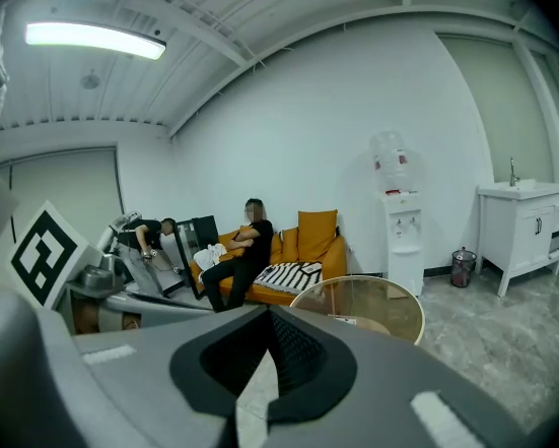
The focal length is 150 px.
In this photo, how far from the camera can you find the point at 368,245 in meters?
1.300

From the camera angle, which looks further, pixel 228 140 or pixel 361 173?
pixel 228 140

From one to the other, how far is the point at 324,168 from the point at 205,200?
5.804 ft

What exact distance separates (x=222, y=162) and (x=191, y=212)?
1.144 meters

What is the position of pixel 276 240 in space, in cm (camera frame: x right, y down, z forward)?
(-3.1, 16.9, 159.1)

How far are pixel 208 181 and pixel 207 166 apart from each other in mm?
229

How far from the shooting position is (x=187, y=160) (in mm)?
2247

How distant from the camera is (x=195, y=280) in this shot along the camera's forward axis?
63.20 inches

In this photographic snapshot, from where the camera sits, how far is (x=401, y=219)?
0.917 meters

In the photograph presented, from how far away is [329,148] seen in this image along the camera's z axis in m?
1.307

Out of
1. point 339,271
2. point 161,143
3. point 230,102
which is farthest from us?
point 161,143

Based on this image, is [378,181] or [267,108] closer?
[378,181]

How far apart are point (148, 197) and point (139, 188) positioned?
20.1 cm

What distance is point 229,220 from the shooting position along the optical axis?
6.682 ft

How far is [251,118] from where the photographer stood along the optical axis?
159.4cm

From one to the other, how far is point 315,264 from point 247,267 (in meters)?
0.593

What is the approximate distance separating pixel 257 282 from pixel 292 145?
1335mm

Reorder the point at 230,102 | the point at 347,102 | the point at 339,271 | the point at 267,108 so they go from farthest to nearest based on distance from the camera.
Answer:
the point at 230,102 > the point at 267,108 > the point at 347,102 > the point at 339,271

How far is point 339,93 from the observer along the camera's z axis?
3.723 ft

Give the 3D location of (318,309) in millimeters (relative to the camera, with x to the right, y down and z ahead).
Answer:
(236, 506, 833)

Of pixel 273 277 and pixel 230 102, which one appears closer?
pixel 273 277

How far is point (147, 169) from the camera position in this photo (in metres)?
1.885

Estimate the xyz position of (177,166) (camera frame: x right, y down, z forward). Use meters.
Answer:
(-1.834, -1.069, 2.349)
